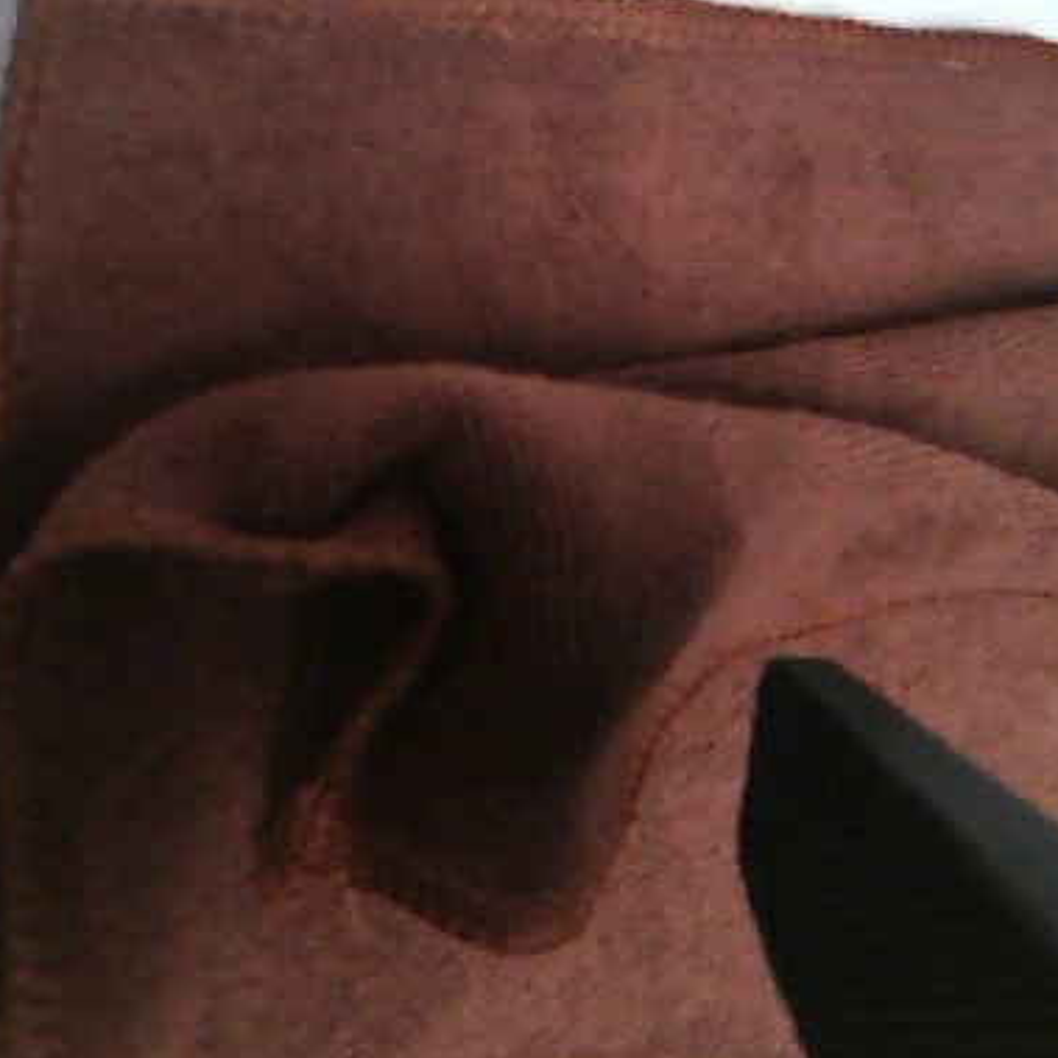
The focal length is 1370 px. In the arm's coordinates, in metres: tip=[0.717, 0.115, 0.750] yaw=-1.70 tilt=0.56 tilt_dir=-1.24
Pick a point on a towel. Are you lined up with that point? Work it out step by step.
Towel: at (866, 274)
Going straight down, the gripper lands at: (335, 742)
Gap right in the picture ≈ 0.090 m
Gap up in the picture ≈ 0.041 m
Picture right, in the arm's axes = (cos(yaw), sin(yaw)) = (cos(-1.70), sin(-1.70)) = (-0.129, -0.992)
Picture up, in the arm's axes = (-sin(yaw), cos(yaw)) = (0.992, -0.129)
Move = gap right × picture right + gap up × picture up = 0.090 × (-0.129, -0.992) + 0.041 × (0.992, -0.129) = (0.029, -0.095) m
Target = tip + move = (0.717, 0.115) + (0.029, -0.095) = (0.746, 0.020) m
Length of the move = √(0.029² + (-0.095)²) = 0.099 m
Lined up (within 0.02 m)? 0.099 ≥ 0.02, so no
